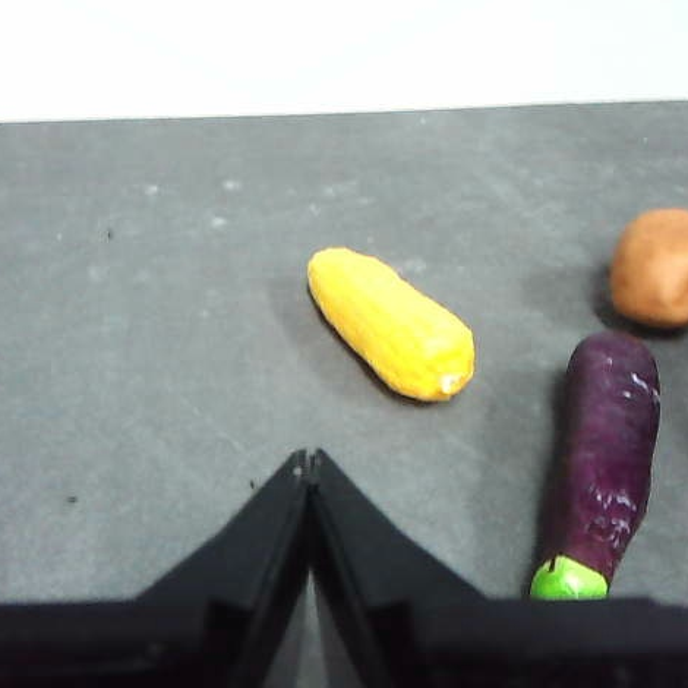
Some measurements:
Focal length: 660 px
Scanning the photo from top to bottom, which of the tan potato or the eggplant would you reach first?
=> the tan potato
Which side of centre would the tan potato appear on in a copy of this photo wrongly mirrored left-to-right once, left or right?
=> left
Working up from the photo's lower edge, would the tan potato be met later than the eggplant?
=> yes
